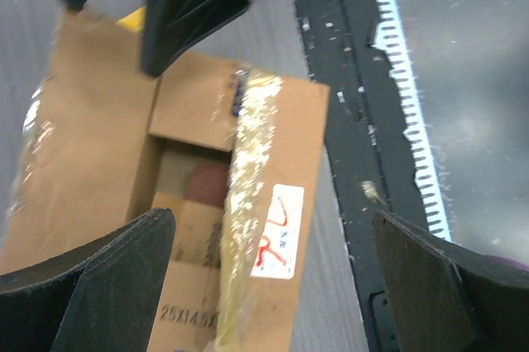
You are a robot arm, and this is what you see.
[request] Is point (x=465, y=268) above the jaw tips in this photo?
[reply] No.
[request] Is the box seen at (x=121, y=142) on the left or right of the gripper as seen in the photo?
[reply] Left.
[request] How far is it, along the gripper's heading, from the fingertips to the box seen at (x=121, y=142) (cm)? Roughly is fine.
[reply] 11 centimetres.
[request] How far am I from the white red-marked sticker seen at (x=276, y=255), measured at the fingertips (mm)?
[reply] 139 millimetres.
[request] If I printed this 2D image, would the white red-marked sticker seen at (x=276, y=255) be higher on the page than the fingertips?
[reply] No.
